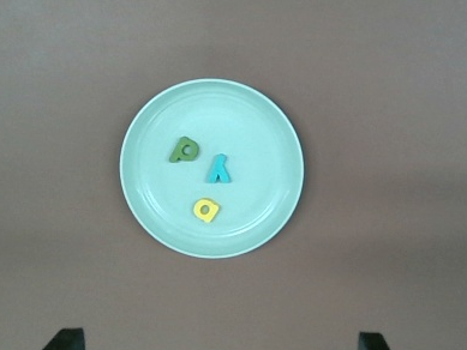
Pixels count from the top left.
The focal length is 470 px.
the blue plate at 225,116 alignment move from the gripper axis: left 2.0 cm, up 8.1 cm
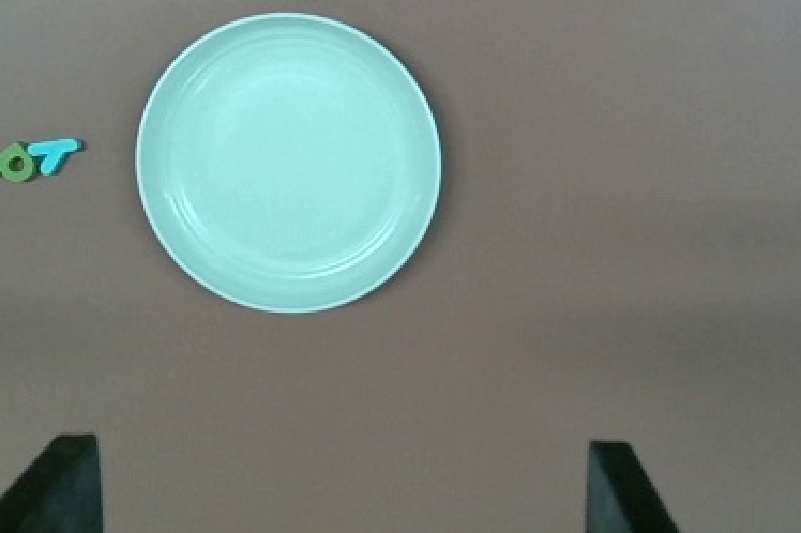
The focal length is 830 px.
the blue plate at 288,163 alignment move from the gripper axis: left 6.5 cm, up 1.0 cm
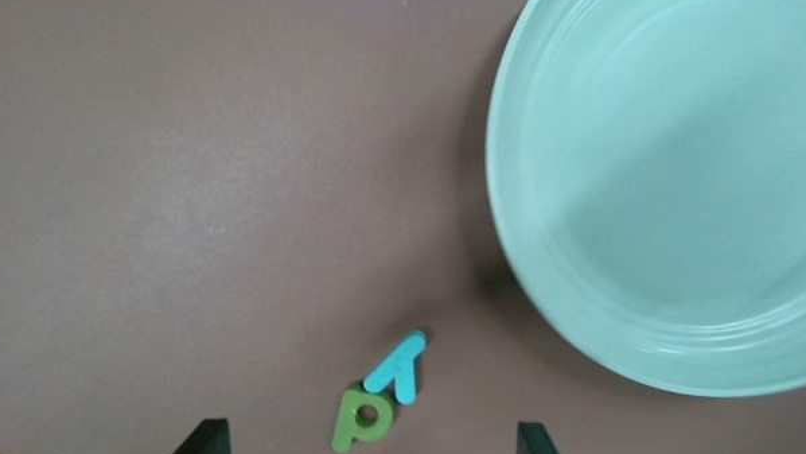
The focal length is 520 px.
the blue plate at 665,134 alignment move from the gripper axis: right 11.3 cm, up 9.9 cm
